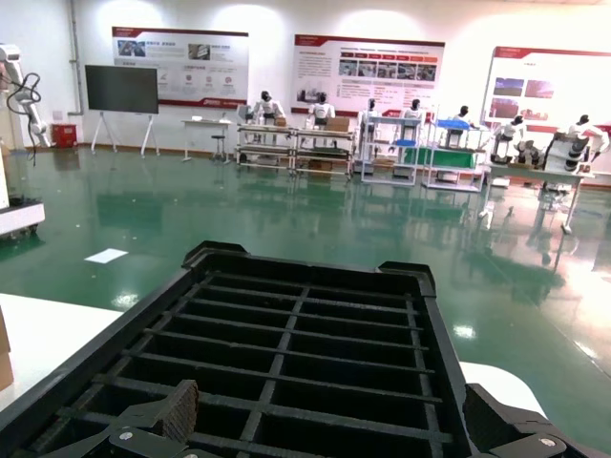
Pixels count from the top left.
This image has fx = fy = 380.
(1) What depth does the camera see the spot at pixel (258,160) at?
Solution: 6.17m.
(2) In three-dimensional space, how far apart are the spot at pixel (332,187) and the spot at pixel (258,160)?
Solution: 1.61m.
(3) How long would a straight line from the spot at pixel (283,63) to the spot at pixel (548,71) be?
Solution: 3.95m.
